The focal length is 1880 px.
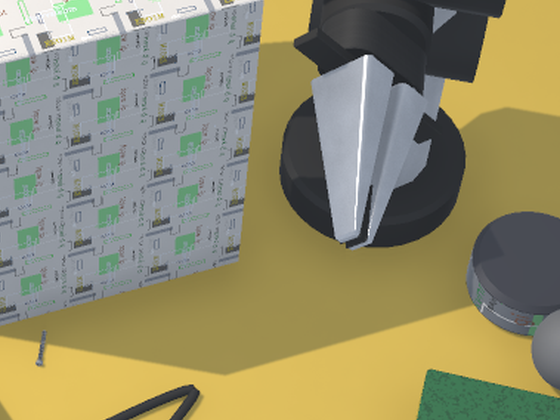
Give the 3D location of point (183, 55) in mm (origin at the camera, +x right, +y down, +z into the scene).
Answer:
(-57, -91, 1108)

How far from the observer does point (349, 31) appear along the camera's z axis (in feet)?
3.234

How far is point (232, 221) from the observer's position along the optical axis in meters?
1.266

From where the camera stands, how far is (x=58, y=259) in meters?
1.226

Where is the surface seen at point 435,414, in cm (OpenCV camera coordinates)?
(9.9, 13.1, 121.2)

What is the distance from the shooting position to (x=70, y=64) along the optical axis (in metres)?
1.075

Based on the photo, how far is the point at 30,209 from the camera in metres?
1.171

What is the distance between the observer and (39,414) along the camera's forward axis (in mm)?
1225

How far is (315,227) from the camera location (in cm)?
132.3

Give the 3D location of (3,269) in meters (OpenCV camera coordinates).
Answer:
(-0.179, 0.039, 1.212)

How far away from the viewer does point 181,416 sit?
1226 millimetres

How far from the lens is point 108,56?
3.553 ft
